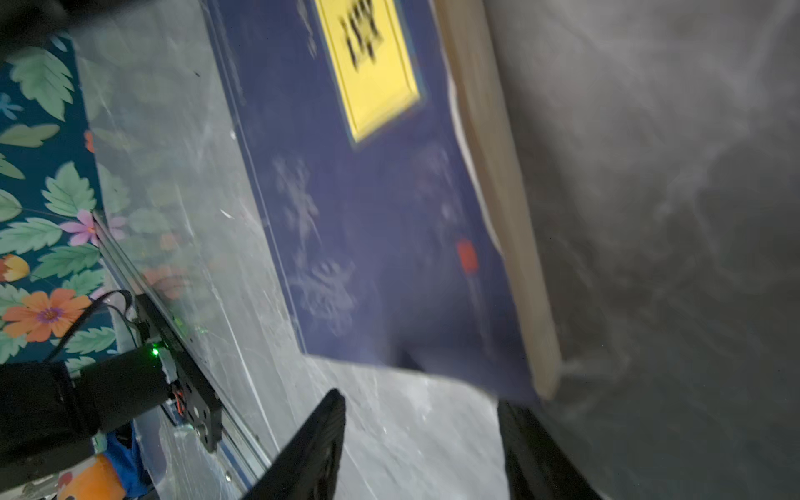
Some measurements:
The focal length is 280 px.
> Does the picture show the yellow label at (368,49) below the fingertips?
no
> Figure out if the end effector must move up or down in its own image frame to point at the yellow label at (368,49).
up
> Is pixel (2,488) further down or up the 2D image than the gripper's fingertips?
down
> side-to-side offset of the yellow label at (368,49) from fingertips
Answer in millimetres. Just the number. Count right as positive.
-13
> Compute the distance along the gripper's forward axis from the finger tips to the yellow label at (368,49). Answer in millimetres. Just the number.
34
